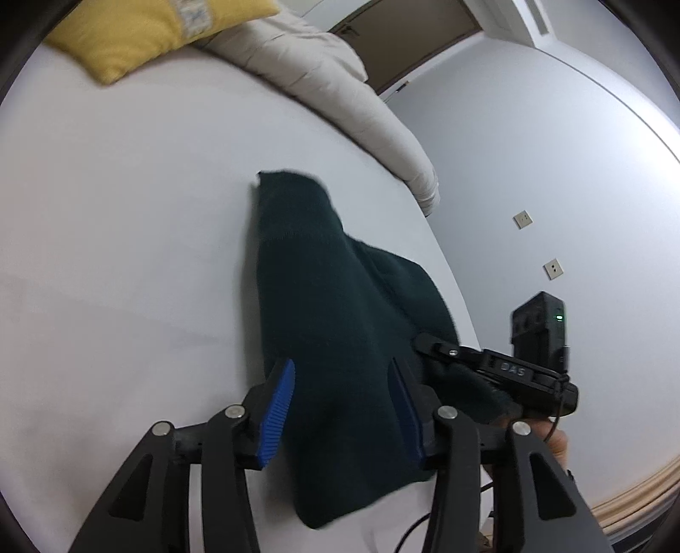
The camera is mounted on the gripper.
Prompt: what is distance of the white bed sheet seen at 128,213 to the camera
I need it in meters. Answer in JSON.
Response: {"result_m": 0.144}

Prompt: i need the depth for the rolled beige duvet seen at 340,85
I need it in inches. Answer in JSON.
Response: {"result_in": 19.7}

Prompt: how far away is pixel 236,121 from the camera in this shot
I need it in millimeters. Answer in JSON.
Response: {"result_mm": 303}

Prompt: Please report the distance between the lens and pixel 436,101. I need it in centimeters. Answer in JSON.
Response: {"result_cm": 166.1}

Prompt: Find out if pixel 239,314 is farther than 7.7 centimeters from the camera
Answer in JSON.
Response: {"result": true}

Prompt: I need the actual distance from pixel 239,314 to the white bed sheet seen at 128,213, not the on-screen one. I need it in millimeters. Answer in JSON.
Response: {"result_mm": 125}

